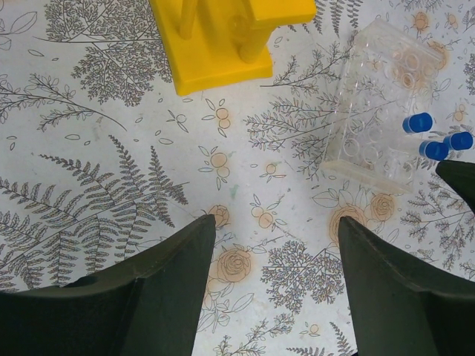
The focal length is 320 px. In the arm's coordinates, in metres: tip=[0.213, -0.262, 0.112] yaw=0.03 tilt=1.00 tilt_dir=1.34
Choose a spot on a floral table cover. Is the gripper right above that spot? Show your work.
Floral table cover: at (106, 159)
Going straight down, the gripper lands at: (229, 214)
Offset right in the image ≈ -0.087 m
Offset up in the image ≈ 0.039 m
Image right, in the arm's axes = (cos(yaw), sin(yaw)) = (cos(0.03), sin(0.03)) = (1.000, 0.030)
Image up, in the arm's axes = (-sin(yaw), cos(yaw)) = (-0.030, 1.000)
Move = offset right × image right + offset up × image up = -0.087 × (1.000, 0.030) + 0.039 × (-0.030, 1.000) = (-0.088, 0.036) m
Target = tip + move = (0.213, -0.262) + (-0.088, 0.036) = (0.125, -0.226) m
Length of the move = √((-0.088)² + 0.036²) = 0.095 m
Lined up (within 0.02 m)? 0.095 ≥ 0.02, so no
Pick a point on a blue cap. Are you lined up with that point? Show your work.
Blue cap: at (458, 141)
Going straight down, the gripper lands at: (229, 214)
Offset right in the image ≈ 0.142 m
Offset up in the image ≈ 0.052 m
Image right, in the arm's axes = (cos(yaw), sin(yaw)) = (cos(0.03), sin(0.03)) = (1.000, 0.030)
Image up, in the arm's axes = (-sin(yaw), cos(yaw)) = (-0.030, 1.000)
Move = offset right × image right + offset up × image up = 0.142 × (1.000, 0.030) + 0.052 × (-0.030, 1.000) = (0.140, 0.056) m
Target = tip + move = (0.213, -0.262) + (0.140, 0.056) = (0.353, -0.206) m
Length of the move = √(0.140² + 0.056²) = 0.151 m
Lined up (within 0.02 m)? 0.151 ≥ 0.02, so no
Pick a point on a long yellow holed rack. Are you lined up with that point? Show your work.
Long yellow holed rack: at (216, 31)
Going straight down, the gripper lands at: (229, 214)
Offset right in the image ≈ -0.016 m
Offset up in the image ≈ 0.137 m
Image right, in the arm's axes = (cos(yaw), sin(yaw)) = (cos(0.03), sin(0.03)) = (1.000, 0.030)
Image up, in the arm's axes = (-sin(yaw), cos(yaw)) = (-0.030, 1.000)
Move = offset right × image right + offset up × image up = -0.016 × (1.000, 0.030) + 0.137 × (-0.030, 1.000) = (-0.020, 0.137) m
Target = tip + move = (0.213, -0.262) + (-0.020, 0.137) = (0.193, -0.125) m
Length of the move = √((-0.020)² + 0.137²) = 0.138 m
Lined up (within 0.02 m)? 0.138 ≥ 0.02, so no
